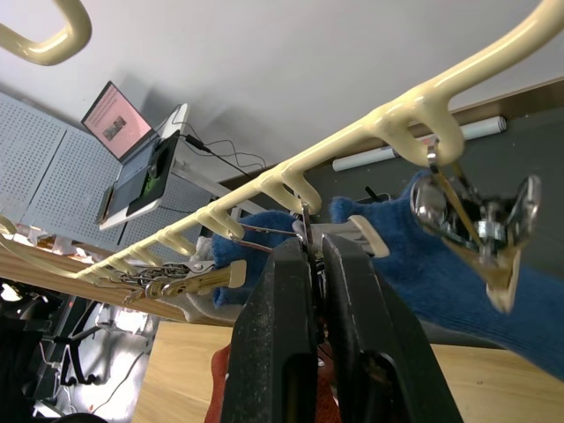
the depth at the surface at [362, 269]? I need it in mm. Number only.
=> 78
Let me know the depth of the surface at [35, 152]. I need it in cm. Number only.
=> 136.4
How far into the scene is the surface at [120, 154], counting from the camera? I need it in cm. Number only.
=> 128.1
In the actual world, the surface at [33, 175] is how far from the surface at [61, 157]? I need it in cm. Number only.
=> 12.7
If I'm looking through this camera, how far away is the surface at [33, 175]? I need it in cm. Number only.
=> 135.5
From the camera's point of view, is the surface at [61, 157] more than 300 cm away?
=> no
